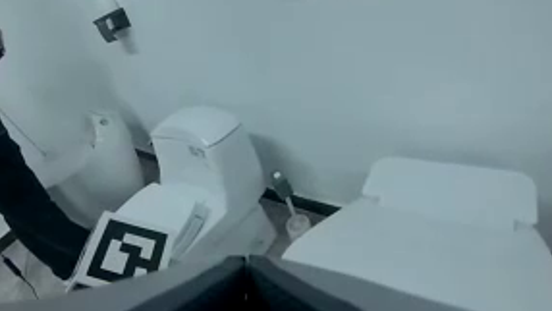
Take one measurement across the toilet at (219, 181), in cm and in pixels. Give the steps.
Real span ≈ 45.8 cm
Endpoints: (143, 188), (264, 177)
Span in the image = √((264 − 143)² + (188 − 177)²) = 121 px
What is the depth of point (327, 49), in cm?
79.0
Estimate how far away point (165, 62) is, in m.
1.318
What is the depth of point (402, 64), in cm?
68.2
